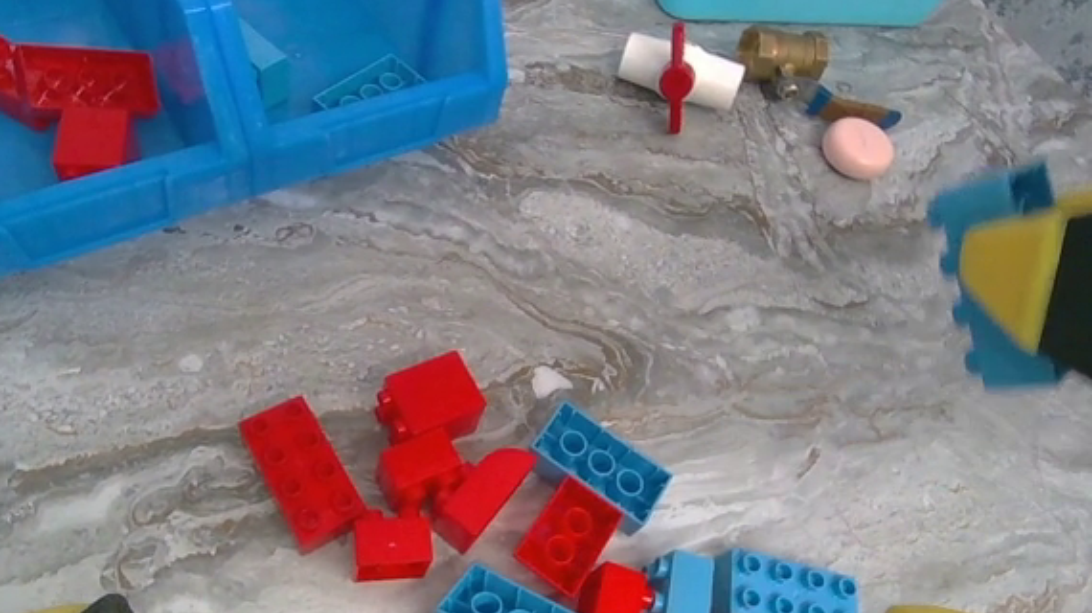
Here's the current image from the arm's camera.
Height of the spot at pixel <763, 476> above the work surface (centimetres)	0.0
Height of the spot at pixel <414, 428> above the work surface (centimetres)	3.1
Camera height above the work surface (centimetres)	34.0
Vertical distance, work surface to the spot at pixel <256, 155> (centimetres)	5.2
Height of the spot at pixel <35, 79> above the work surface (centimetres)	2.5
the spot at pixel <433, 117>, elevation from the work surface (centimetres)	3.9
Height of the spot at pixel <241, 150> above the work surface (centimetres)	5.7
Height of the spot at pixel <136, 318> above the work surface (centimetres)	0.0
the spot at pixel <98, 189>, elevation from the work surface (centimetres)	5.6
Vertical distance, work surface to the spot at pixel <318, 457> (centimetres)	1.9
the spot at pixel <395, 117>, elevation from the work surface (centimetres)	4.9
